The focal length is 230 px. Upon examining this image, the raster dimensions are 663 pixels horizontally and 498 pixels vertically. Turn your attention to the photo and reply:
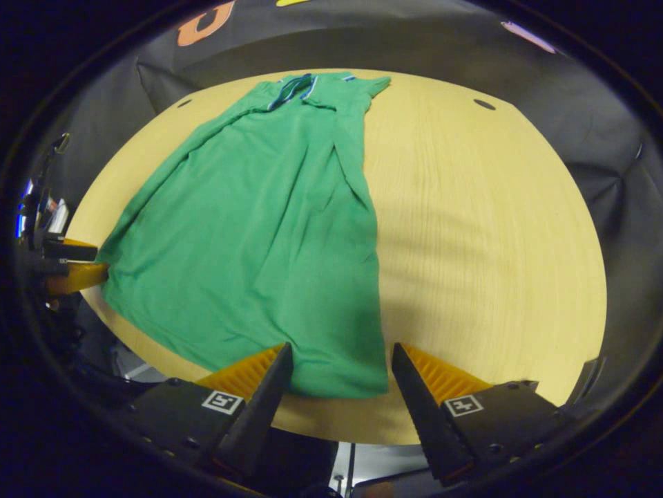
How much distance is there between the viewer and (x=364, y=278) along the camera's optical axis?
0.167m

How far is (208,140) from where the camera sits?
10.26 inches

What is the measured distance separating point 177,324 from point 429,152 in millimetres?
344

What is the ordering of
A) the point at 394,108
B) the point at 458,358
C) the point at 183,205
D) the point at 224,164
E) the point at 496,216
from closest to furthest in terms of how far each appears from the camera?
the point at 458,358
the point at 496,216
the point at 183,205
the point at 224,164
the point at 394,108

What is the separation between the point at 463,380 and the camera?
80mm

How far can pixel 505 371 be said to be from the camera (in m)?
0.114

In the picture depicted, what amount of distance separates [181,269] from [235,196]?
100 millimetres

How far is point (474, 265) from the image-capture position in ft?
0.523

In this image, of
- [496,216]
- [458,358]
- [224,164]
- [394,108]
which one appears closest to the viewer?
[458,358]

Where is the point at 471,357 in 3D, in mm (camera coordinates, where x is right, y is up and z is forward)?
(108, -95, 127)

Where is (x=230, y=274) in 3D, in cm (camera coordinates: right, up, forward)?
(-9.0, -2.5, 18.0)

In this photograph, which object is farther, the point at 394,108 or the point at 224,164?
the point at 394,108

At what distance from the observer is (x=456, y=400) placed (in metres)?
0.059

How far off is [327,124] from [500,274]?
28.6cm

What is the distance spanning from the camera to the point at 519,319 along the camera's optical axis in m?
0.132

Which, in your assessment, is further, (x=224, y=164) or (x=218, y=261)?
(x=224, y=164)

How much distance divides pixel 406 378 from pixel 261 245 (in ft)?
0.529

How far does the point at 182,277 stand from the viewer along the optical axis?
180 millimetres

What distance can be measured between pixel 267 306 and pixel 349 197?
0.432ft

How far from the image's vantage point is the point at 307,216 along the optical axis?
0.641ft

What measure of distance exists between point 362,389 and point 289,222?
169mm

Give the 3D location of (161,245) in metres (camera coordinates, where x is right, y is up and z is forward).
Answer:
(-0.189, 0.006, 0.190)
